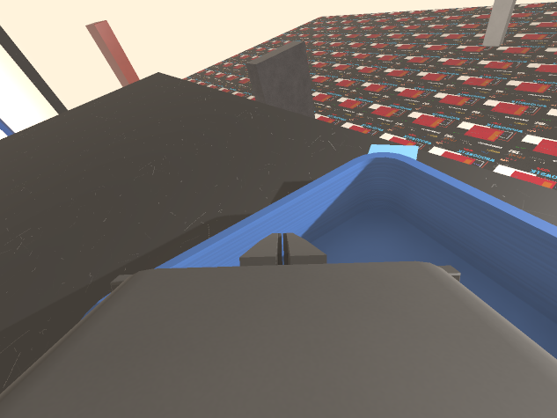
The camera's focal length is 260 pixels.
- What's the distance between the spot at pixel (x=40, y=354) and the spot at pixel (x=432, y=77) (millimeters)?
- Just about 2843 mm.
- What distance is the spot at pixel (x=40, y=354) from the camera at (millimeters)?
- It's 217 mm away.
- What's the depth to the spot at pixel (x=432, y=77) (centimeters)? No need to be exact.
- Roughly 226 cm from the viewpoint.
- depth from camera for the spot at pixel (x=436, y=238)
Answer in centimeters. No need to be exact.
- Roughly 21 cm.
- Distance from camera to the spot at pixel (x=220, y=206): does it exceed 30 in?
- no
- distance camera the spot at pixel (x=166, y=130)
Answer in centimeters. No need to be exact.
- Somewhere near 51 cm.
